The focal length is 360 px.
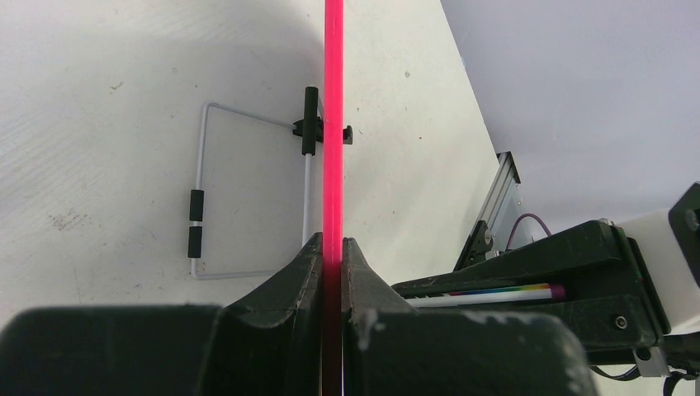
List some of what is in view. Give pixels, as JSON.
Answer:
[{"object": "wire stand", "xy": [200, 164]}]

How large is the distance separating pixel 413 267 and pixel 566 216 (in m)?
0.52

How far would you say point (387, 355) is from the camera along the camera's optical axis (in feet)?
0.10

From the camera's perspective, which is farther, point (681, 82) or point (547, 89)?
point (547, 89)

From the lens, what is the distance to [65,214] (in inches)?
9.44

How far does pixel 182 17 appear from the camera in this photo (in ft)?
0.97

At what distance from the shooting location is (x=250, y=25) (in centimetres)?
34.5

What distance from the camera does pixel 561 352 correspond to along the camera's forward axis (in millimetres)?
31

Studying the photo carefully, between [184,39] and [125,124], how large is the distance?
9.0cm

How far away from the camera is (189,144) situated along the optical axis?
30.1cm

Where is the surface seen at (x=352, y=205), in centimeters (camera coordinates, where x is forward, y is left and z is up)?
(44.7, -0.5, -0.3)

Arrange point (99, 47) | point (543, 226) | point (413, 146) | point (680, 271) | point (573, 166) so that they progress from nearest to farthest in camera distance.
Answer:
point (680, 271) < point (99, 47) < point (413, 146) < point (573, 166) < point (543, 226)

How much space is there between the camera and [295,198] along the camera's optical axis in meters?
0.38

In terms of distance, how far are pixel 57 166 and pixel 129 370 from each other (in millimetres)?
275

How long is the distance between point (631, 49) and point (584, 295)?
57.7 centimetres

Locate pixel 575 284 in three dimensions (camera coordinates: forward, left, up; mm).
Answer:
(190, -123, -44)

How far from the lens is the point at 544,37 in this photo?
616mm

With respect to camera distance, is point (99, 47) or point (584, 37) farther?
point (584, 37)
